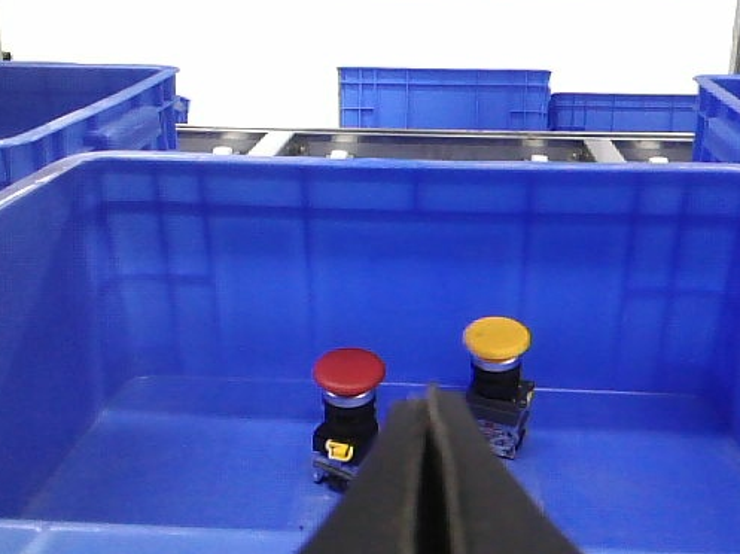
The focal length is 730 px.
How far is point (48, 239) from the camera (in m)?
0.412
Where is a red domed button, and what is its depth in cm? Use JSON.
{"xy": [347, 371], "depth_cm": 39.4}
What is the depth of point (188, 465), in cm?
43.4
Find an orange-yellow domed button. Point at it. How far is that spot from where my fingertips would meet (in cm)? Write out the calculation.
Where the fingertips would meet: pixel (432, 452), depth ≈ 11.7 cm
Orange-yellow domed button: pixel (496, 340), depth ≈ 41.6 cm
Ahead = object depth - fingertip depth = 41.6 - 11.7 = 29.9 cm
Right of the fingertips ≈ 4.4 cm
Down from the fingertips ≈ 1.9 cm
Distance = √(ahead² + right² + down²) = √(29.9² + 4.4² + 1.9²) = 30.3 cm
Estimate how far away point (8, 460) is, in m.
0.378
